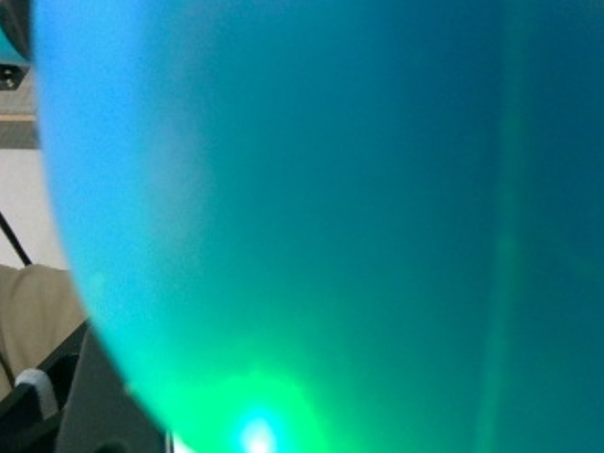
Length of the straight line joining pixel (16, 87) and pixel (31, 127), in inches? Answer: Roughly 9 in in a straight line.
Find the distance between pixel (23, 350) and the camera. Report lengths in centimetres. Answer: It's roughly 34 cm from the lens.
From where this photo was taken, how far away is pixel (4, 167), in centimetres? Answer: I'd estimate 117 cm.
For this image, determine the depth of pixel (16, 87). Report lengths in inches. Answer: Depth: 56 in.
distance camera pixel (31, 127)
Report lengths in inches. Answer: I'd estimate 51 in.
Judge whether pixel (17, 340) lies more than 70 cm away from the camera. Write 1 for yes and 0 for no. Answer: 0
